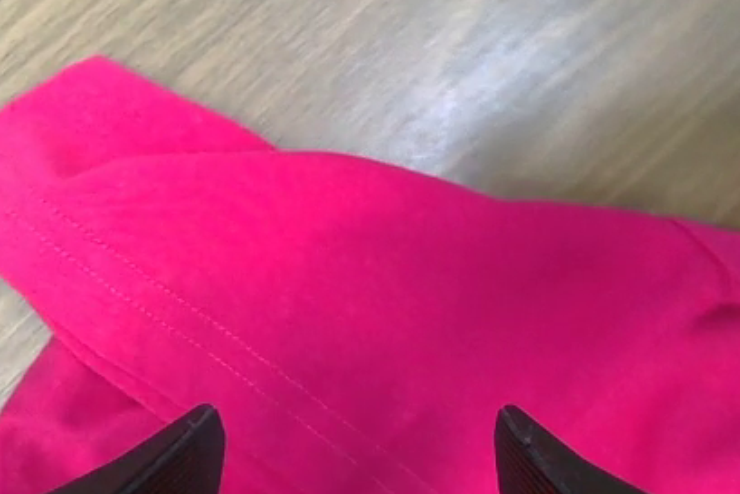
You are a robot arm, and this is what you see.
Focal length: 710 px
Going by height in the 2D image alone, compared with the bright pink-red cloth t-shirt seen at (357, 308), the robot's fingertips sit lower.
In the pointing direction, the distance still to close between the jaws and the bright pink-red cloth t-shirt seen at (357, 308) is 1.8 inches.
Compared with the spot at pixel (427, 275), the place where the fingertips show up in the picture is lower.
